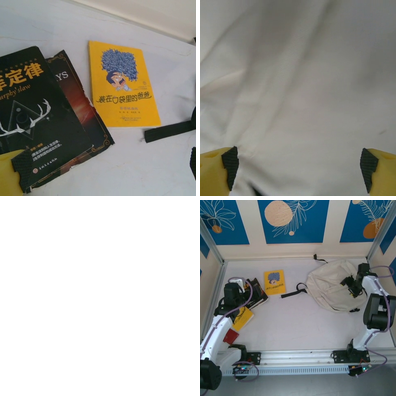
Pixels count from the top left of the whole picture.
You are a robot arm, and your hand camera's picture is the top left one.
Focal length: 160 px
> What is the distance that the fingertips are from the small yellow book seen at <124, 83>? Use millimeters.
273 millimeters.
